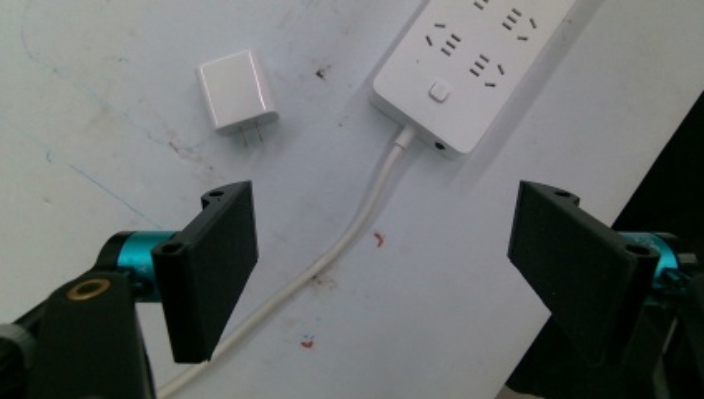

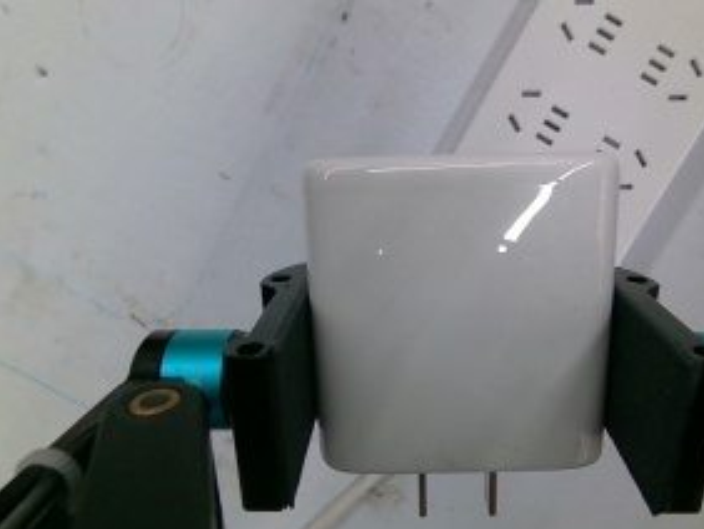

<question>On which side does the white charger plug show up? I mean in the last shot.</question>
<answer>right</answer>
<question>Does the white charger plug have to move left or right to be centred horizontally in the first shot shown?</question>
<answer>right</answer>
